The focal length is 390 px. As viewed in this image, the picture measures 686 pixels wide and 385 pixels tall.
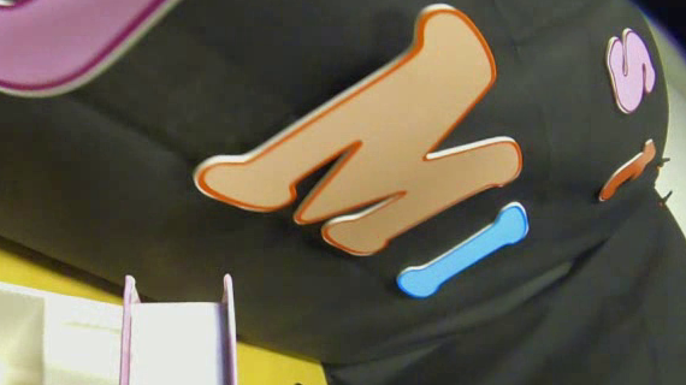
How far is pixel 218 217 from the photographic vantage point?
1.234 ft

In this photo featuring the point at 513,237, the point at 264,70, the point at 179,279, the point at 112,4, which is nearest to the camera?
the point at 112,4

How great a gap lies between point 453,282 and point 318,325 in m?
0.285

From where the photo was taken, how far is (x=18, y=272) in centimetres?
37.8

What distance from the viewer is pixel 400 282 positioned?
64.8cm

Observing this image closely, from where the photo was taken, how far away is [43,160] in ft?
0.850

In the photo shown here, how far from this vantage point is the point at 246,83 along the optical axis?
27.6 cm

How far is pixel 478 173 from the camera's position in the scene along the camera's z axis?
468 mm

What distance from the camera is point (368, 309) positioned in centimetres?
69.3

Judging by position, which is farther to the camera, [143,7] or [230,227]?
[230,227]

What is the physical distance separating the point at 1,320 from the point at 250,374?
53.8 centimetres

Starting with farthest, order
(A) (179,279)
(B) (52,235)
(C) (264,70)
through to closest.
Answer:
(A) (179,279), (B) (52,235), (C) (264,70)

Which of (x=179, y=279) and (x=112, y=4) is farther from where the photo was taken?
(x=179, y=279)

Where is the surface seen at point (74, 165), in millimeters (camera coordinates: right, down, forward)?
(-224, -40, 275)

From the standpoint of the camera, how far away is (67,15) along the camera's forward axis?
0.455 feet

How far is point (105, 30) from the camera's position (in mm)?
146

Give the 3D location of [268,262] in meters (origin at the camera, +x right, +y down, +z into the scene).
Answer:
(-0.094, 0.102, 0.478)

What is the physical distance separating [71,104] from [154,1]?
0.154 m

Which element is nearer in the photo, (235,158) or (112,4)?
(112,4)

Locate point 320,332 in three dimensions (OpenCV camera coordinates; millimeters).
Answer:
(-33, 303, 702)

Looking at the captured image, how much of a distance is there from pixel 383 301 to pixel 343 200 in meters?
0.347

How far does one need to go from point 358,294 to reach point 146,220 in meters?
0.392

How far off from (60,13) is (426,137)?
0.315m
